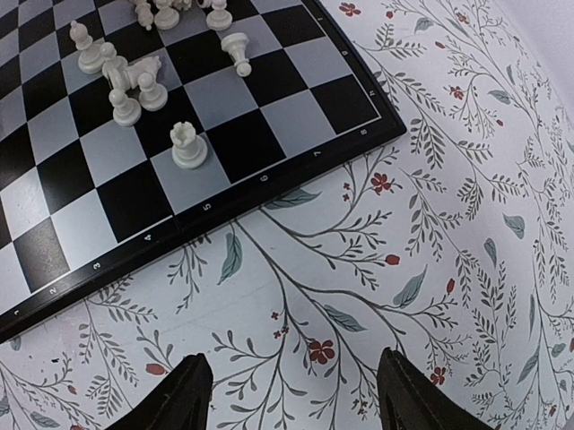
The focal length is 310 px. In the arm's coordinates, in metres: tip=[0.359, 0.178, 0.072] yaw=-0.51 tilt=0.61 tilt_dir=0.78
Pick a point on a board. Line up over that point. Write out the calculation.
Board: pixel (269, 116)
Spot straight below the gripper: (268, 327)
Error right in the image: about 0.000 m
Error up in the image: about 0.112 m
Image right, in the arm's axes = (cos(yaw), sin(yaw)) = (cos(-0.51), sin(-0.51)) = (0.873, -0.488)
Image up, in the arm's axes = (-sin(yaw), cos(yaw)) = (0.488, 0.873)
Move = error right * image right + error up * image up = 0.000 * (0.873, -0.488) + 0.112 * (0.488, 0.873) = (0.055, 0.098) m
Target = tip + move = (0.359, 0.178) + (0.055, 0.098) = (0.414, 0.276) m
Length of the move = sqrt(0.055^2 + 0.098^2) = 0.112 m
Already lined up (within 0.02 m)? 0.112 >= 0.02, so no
